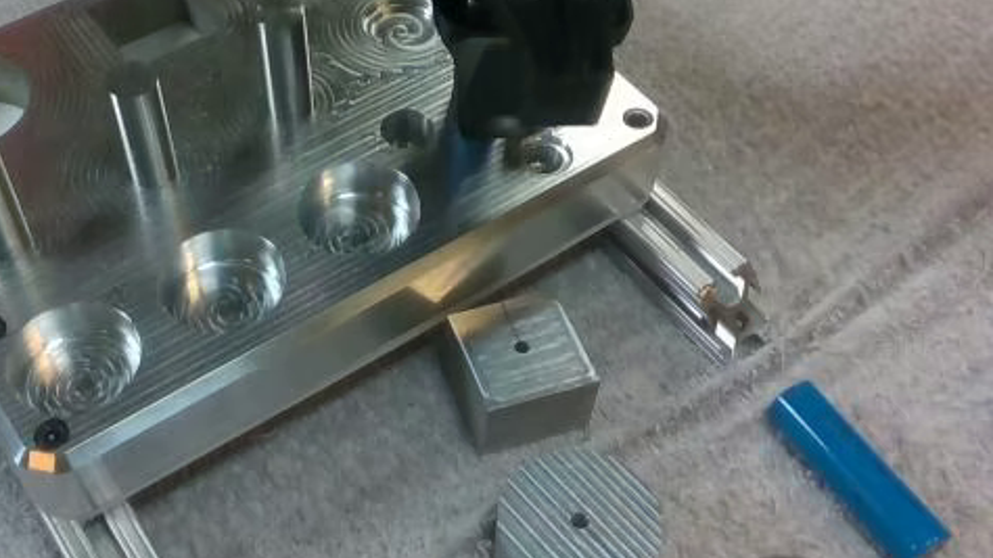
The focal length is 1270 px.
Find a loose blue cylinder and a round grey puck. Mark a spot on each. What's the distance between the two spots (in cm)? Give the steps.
Loose blue cylinder: pixel (851, 473), depth ≈ 40.4 cm
Round grey puck: pixel (575, 531), depth ≈ 37.9 cm
Difference across the image ≈ 9.2 cm
Depth difference = 40.4 - 37.9 = 2.5 cm
Distance = √(difference across the image² + depth difference²) = √(9.2² + 2.5²) = 9.5 cm
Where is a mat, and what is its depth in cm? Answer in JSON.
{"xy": [910, 65], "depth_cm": 53.2}
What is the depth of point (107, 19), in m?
0.49
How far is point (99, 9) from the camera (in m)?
0.49
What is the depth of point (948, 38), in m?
0.54
